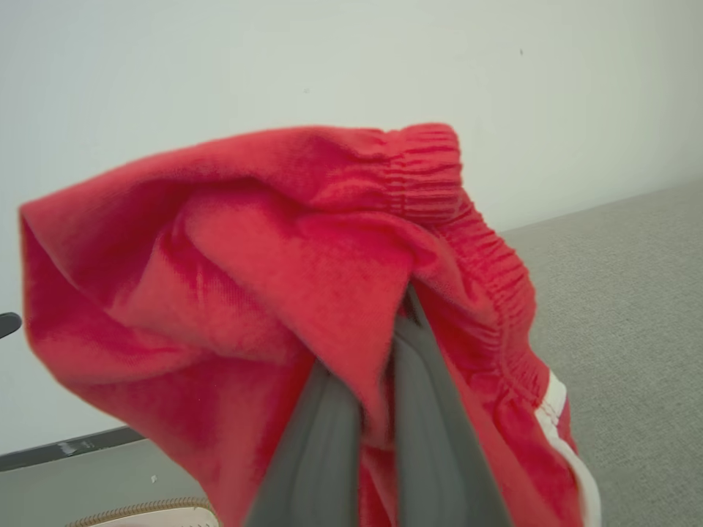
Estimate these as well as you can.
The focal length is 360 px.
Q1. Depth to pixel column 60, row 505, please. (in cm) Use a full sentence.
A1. Pixel column 60, row 505 has a depth from the camera of 70.4 centimeters.

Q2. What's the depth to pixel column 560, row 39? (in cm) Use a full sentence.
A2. The range from the camera to pixel column 560, row 39 is 50.4 centimeters.

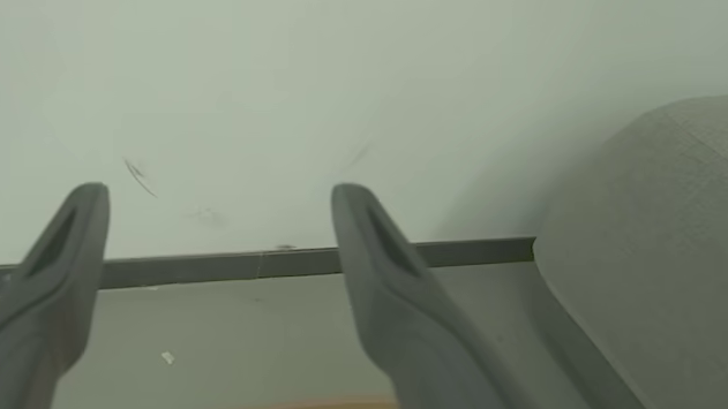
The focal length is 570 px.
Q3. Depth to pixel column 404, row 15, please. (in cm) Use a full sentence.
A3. Pixel column 404, row 15 has a depth from the camera of 58.3 centimeters.

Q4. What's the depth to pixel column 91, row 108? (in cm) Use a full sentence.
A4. The range from the camera to pixel column 91, row 108 is 53.1 centimeters.

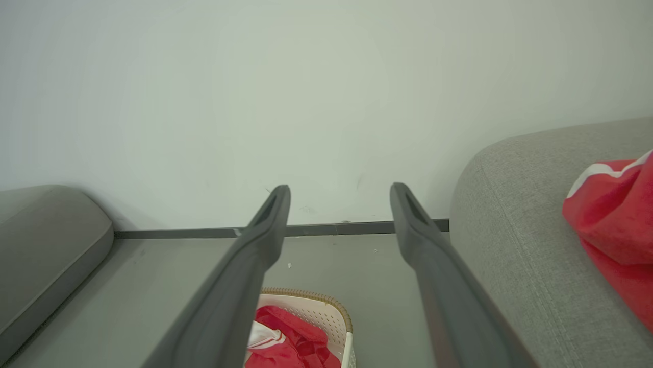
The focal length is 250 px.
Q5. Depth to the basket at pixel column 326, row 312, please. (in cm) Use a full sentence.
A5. The basket at pixel column 326, row 312 has a depth from the camera of 46.4 centimeters.

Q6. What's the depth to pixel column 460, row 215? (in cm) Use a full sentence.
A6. The range from the camera to pixel column 460, row 215 is 39.1 centimeters.

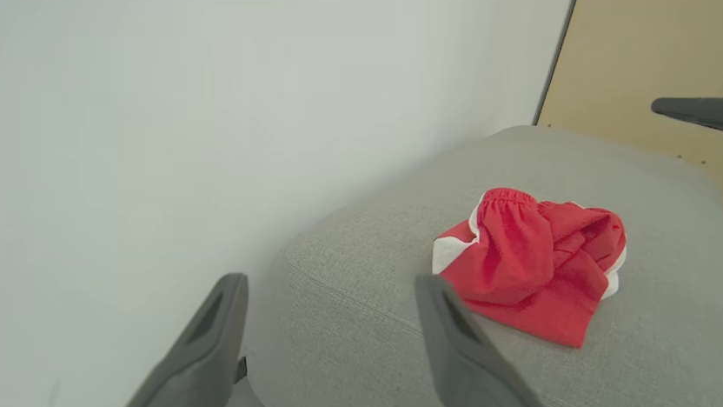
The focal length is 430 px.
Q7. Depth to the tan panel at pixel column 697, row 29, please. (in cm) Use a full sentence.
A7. The tan panel at pixel column 697, row 29 has a depth from the camera of 148.7 centimeters.

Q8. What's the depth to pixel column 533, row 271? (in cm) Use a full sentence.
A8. The range from the camera to pixel column 533, row 271 is 37.6 centimeters.

